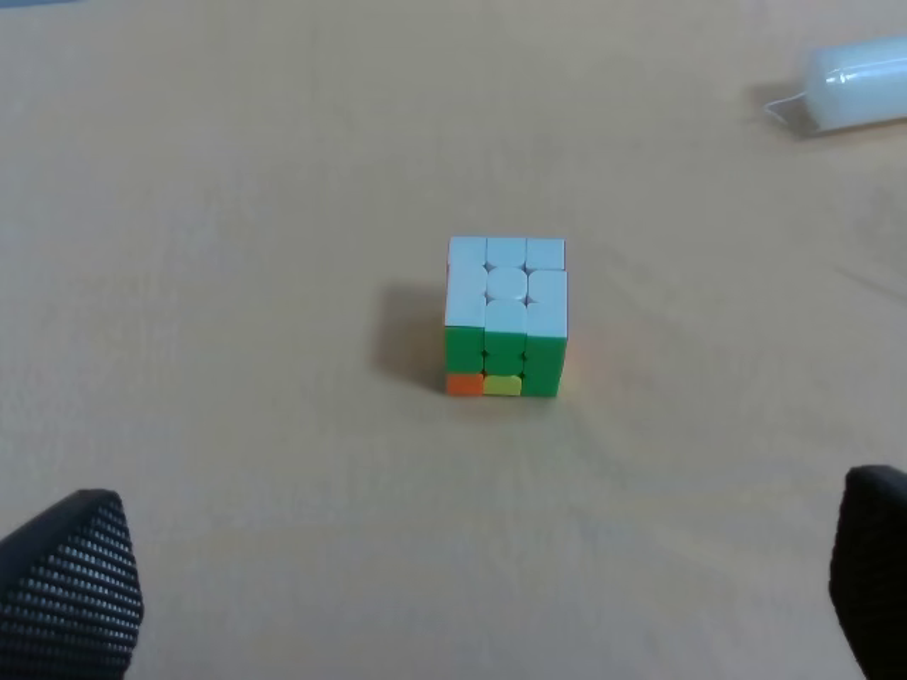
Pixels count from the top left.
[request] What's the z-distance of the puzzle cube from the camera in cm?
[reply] 33.0
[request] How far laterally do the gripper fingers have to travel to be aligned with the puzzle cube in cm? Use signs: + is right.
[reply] 0.9
